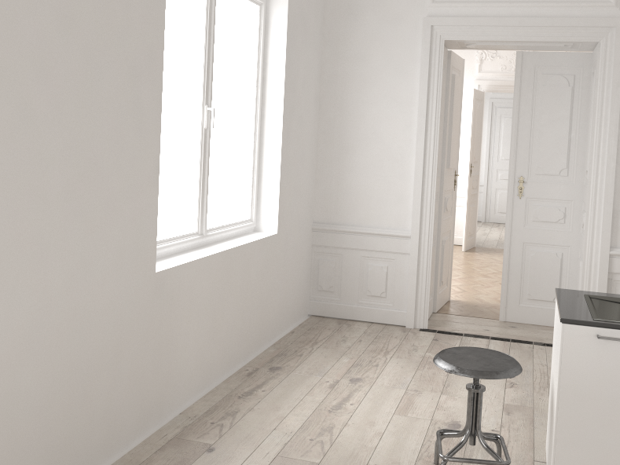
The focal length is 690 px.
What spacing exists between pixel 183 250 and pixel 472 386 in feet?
6.32

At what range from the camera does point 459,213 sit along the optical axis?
35.5 ft

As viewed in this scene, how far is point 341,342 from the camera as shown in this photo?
5387 millimetres

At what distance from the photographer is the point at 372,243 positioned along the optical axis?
592 centimetres

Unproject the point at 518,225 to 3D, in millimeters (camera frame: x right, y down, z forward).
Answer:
(1848, -65, 6093)

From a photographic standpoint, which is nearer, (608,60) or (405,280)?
(608,60)

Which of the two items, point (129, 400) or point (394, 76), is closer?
point (129, 400)

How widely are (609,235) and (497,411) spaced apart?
1.98 m

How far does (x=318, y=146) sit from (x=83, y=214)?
326 centimetres

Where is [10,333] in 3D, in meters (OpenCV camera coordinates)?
(-1.09, 0.37, 2.64)

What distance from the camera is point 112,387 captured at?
3.33m

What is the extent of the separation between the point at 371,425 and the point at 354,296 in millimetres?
2221

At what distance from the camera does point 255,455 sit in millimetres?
3472

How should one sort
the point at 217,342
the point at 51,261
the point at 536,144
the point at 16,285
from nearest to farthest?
1. the point at 16,285
2. the point at 51,261
3. the point at 217,342
4. the point at 536,144

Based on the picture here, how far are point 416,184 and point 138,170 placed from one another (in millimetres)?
2927

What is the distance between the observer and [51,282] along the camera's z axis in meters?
2.83

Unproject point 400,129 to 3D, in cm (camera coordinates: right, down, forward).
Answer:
(76, -86, 576)

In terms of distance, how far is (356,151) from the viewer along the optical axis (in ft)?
19.3

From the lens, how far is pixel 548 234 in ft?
19.8

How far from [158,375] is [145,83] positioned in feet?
4.95

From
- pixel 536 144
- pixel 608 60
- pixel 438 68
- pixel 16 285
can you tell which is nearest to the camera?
pixel 16 285

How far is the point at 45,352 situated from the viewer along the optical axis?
9.32 feet

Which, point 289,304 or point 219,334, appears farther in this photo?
point 289,304
